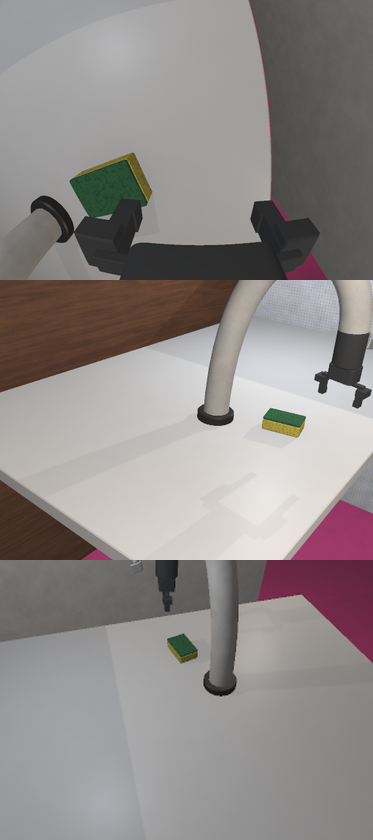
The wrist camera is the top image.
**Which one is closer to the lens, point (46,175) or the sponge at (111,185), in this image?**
Pretty sure it's the sponge at (111,185).

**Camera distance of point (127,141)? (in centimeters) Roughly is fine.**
Roughly 22 cm.

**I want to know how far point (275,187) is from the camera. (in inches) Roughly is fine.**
38 in or so.

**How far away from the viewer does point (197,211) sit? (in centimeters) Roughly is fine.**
It's roughly 23 cm from the lens.

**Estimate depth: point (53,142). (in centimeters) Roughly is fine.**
That's 22 cm.

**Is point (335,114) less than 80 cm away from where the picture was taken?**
yep

